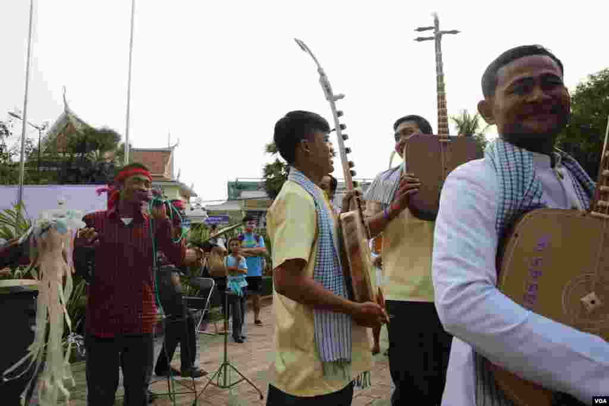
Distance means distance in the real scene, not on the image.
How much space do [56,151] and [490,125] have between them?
88.5 feet

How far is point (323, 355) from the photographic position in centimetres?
164

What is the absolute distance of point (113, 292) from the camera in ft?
8.88

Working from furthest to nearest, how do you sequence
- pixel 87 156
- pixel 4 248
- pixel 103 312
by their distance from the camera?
pixel 87 156
pixel 103 312
pixel 4 248

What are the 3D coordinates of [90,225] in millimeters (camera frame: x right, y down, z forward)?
(-1394, 147, 2822)

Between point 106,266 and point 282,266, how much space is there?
1.58 m

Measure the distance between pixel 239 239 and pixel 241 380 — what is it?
4590 mm

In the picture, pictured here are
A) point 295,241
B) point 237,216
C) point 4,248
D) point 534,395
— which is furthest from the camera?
point 237,216

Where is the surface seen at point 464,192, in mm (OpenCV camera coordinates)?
(374, -25, 1015)

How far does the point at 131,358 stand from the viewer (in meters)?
2.70

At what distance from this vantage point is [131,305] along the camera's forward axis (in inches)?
106

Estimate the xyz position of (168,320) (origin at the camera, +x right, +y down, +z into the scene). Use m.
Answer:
(-1.43, 1.23, 4.55)

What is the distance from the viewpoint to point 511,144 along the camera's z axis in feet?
3.72

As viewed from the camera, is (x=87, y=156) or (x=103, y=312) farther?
(x=87, y=156)

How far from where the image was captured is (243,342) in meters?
6.90

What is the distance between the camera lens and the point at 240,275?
734 cm

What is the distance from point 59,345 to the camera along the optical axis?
2.50 metres

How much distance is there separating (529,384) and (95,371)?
2.49 meters

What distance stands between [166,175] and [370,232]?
131 ft

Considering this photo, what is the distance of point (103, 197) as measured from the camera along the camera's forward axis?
927 centimetres

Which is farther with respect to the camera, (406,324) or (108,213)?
(108,213)

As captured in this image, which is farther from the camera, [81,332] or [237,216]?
[237,216]

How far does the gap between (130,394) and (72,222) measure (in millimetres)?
1134
